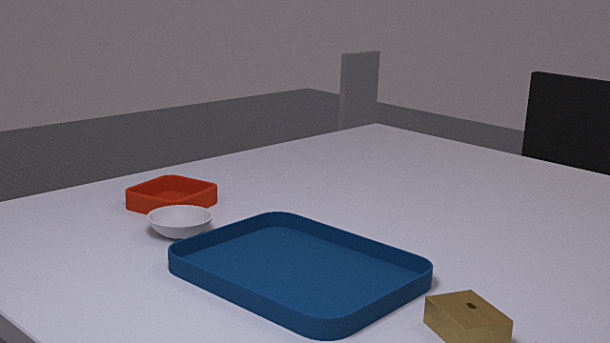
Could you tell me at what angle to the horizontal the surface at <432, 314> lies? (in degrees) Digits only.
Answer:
90
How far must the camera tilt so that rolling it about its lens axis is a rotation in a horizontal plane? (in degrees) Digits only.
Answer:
74
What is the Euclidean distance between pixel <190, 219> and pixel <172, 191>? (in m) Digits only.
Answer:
0.13
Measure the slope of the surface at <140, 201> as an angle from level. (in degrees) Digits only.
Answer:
89
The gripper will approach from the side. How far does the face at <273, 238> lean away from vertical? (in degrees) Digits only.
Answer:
90
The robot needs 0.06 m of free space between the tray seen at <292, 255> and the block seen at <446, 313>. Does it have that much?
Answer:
No
